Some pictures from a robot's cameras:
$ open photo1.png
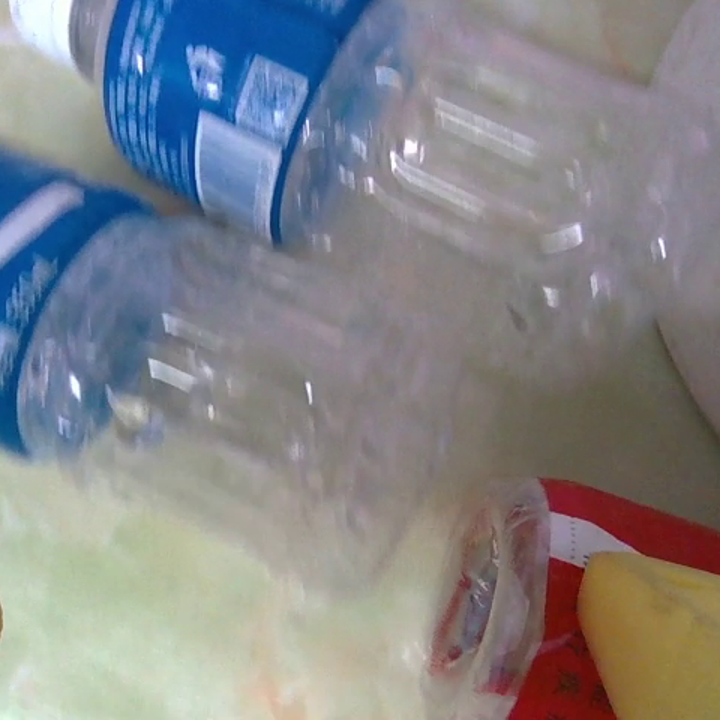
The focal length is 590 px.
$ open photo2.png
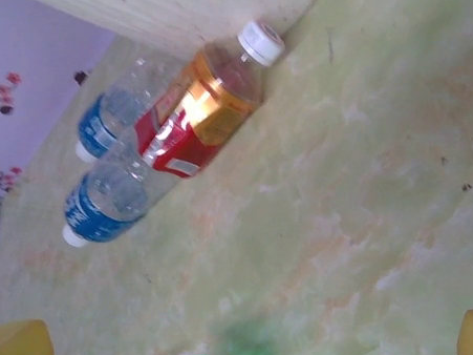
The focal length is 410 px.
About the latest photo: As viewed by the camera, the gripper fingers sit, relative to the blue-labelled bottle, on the right.
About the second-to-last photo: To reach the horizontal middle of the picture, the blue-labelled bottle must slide right.
